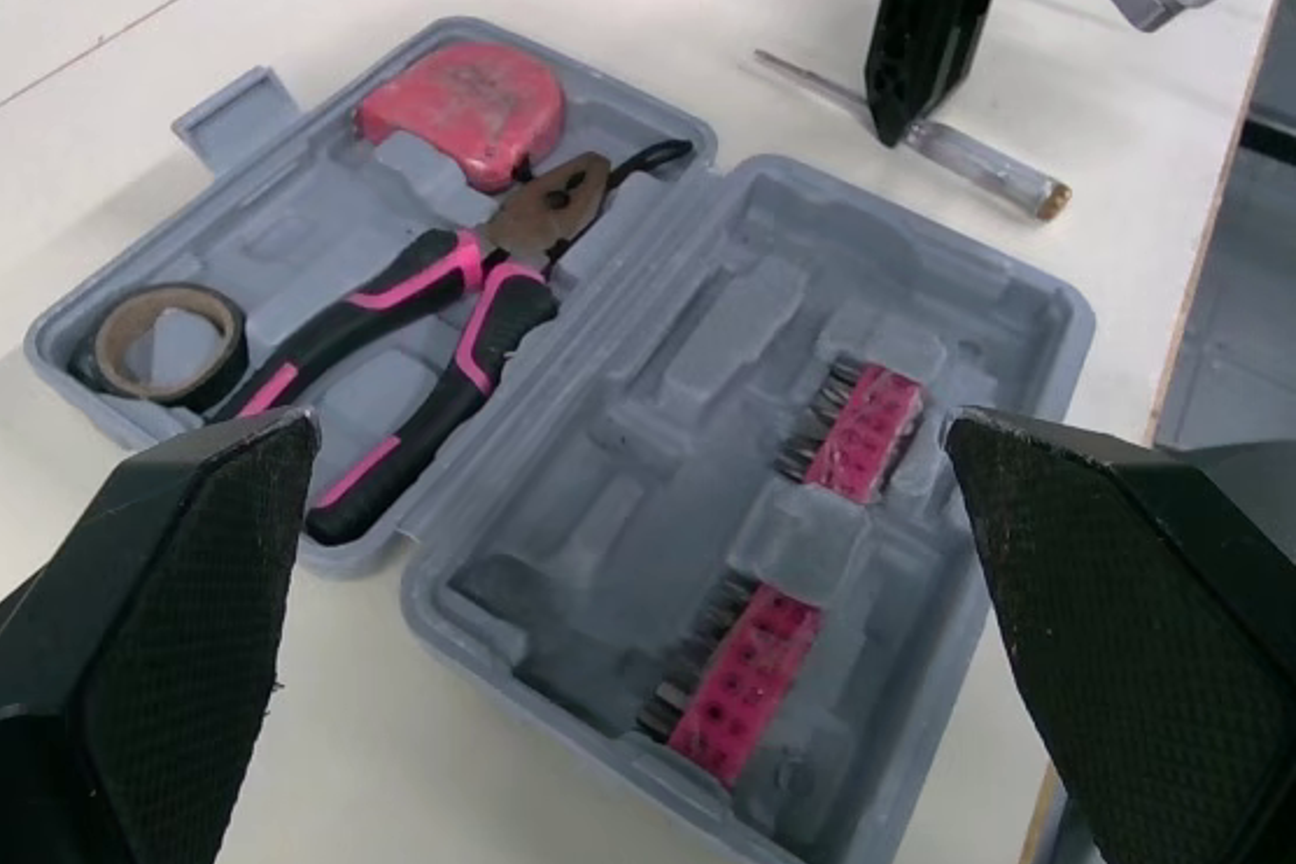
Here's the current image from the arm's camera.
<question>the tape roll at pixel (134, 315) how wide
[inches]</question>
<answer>1.7 in</answer>
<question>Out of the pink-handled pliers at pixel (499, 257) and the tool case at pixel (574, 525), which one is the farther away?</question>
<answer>the pink-handled pliers</answer>
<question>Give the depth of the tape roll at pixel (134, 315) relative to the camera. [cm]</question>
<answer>26.3 cm</answer>
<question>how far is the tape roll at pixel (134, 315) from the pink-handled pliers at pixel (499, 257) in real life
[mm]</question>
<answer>108 mm</answer>
